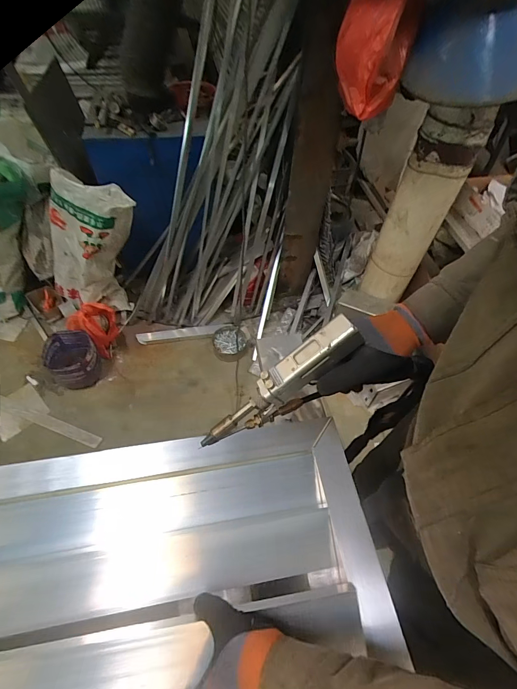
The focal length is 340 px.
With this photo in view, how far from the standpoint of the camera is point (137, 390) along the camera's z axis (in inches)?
58.31

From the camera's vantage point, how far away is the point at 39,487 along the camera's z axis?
49.3 cm

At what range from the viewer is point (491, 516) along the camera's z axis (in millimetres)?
240

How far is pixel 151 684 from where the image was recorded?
375 mm

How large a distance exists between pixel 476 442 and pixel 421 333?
203 mm

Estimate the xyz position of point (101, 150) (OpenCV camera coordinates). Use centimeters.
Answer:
(-63.9, -79.1, 137.1)

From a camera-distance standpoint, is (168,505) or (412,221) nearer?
(168,505)

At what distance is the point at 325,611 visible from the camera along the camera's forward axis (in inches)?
15.95

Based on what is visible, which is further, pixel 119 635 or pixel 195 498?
pixel 195 498

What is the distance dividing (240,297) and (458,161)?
1054mm

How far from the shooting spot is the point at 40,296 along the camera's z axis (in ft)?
5.399

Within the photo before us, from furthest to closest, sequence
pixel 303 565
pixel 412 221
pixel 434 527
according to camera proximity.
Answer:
pixel 412 221, pixel 303 565, pixel 434 527

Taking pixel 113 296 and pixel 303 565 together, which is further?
pixel 113 296

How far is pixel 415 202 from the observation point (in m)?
1.220

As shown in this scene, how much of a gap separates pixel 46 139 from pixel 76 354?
85.6 centimetres

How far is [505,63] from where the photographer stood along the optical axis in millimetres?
824

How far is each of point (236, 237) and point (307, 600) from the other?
1600 millimetres

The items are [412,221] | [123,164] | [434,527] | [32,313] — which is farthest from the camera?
[32,313]

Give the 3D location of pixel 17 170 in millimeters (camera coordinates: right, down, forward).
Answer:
(-1074, -773, 1502)

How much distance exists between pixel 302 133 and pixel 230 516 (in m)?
1.206

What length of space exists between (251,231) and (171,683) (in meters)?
1.764

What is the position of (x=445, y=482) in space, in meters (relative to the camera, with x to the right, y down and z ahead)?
(0.141, 0.104, 0.252)

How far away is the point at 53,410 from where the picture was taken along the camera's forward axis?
1411 mm
